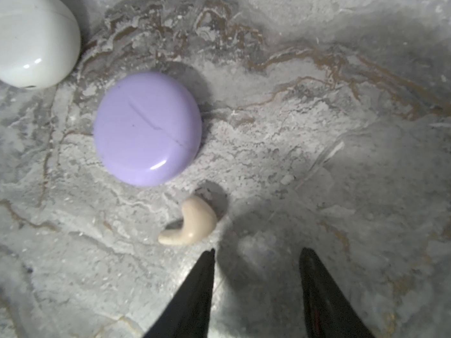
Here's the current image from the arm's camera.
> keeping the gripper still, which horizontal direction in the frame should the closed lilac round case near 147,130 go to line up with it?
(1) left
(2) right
(2) right
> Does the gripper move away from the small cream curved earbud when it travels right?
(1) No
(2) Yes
(2) Yes
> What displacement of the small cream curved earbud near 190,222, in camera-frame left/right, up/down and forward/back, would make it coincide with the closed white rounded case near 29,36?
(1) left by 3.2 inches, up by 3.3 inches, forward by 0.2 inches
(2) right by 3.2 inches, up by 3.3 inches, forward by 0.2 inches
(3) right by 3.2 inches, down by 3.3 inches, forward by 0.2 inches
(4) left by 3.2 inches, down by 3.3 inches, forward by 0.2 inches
(1) left by 3.2 inches, up by 3.3 inches, forward by 0.2 inches
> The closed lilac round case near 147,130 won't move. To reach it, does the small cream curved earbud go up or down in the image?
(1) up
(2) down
(1) up
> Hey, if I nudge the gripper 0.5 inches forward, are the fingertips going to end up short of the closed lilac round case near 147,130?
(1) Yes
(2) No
(1) Yes
